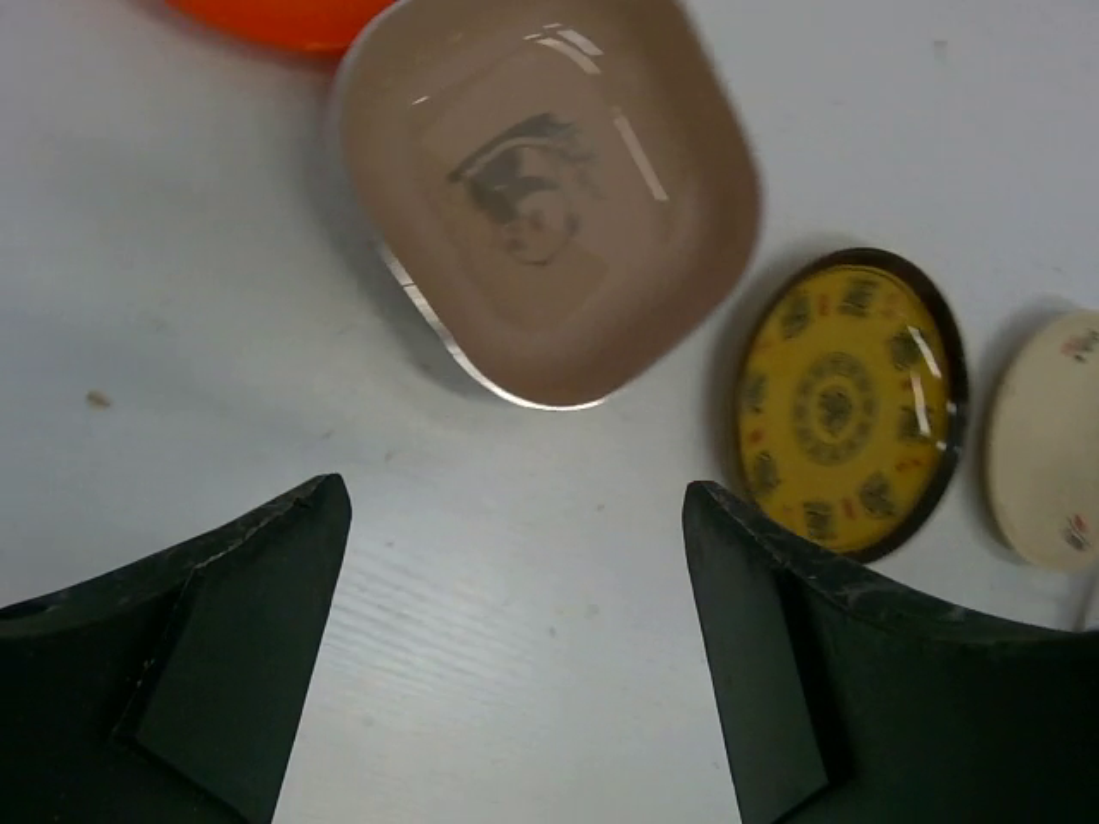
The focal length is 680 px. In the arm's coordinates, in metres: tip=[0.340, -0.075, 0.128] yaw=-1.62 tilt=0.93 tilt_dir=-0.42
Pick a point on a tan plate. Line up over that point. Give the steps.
Tan plate: pixel (1043, 433)
Where the gripper would land: (394, 452)
Error right in the image: about 0.377 m
Error up in the image: about 0.000 m
Image right, in the arm's axes = (cos(yaw), sin(yaw)) = (cos(-1.62), sin(-1.62)) = (-0.049, -0.999)
Image up, in the arm's axes = (-sin(yaw), cos(yaw)) = (0.999, -0.049)
Move = error right * image right + error up * image up = 0.377 * (-0.049, -0.999) + 0.000 * (0.999, -0.049) = (-0.018, -0.377) m
Goal = tip + move = (0.340, -0.075) + (-0.018, -0.377) = (0.322, -0.452) m
Length of the move = sqrt((-0.018)^2 + (-0.377)^2) = 0.377 m
Lined up before moving (within 0.02 m)? 0.377 >= 0.02, so no
